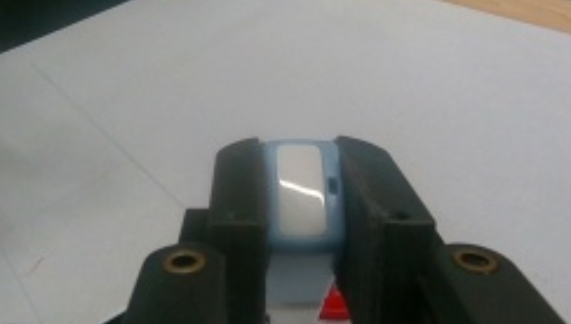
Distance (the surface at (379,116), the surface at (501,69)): 9.7 centimetres
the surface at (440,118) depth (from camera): 32.3 centimetres
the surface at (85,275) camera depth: 25.7 centimetres
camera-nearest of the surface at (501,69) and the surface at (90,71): the surface at (501,69)
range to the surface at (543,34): 38.6 centimetres
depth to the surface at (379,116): 33.1 centimetres
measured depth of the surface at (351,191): 8.6 centimetres
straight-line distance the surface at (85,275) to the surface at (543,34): 35.5 centimetres
